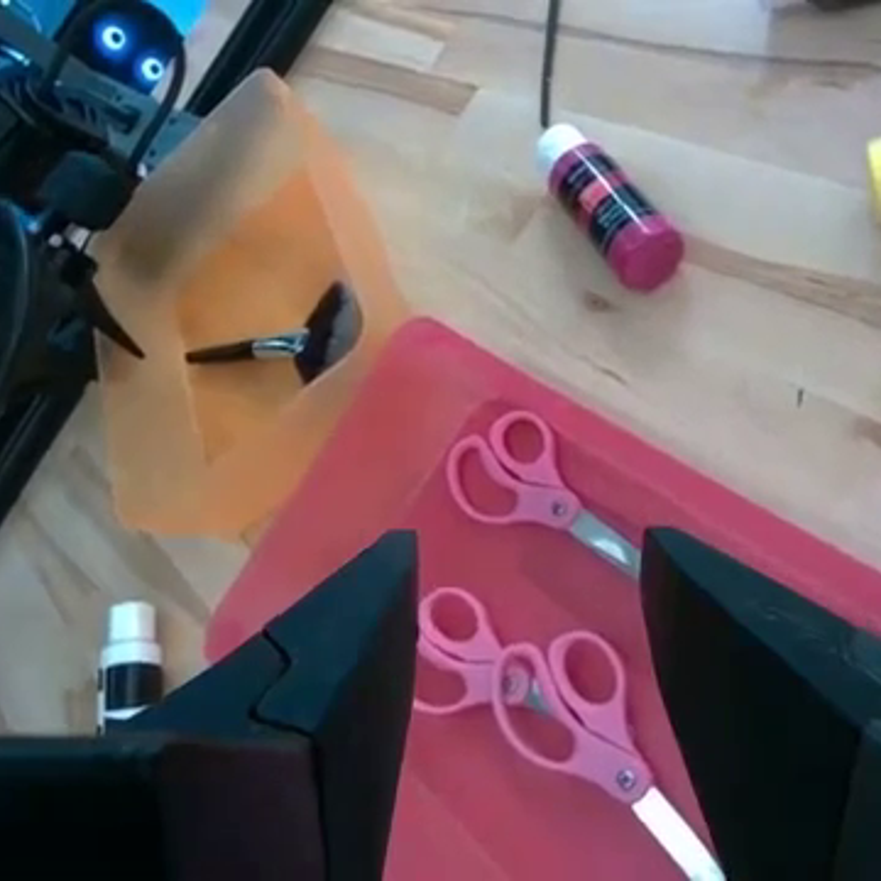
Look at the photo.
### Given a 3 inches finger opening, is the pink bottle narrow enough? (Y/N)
Y

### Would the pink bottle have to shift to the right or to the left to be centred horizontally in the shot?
Left

